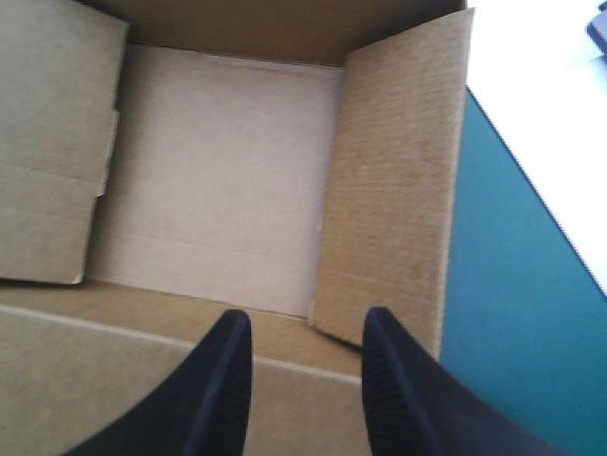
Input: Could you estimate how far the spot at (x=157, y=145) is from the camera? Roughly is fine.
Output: About 15 inches.
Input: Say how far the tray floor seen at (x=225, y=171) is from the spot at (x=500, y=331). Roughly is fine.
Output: About 9 inches.
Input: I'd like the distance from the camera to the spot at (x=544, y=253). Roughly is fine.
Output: About 14 inches.
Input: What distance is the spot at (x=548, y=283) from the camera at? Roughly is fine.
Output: About 14 inches.
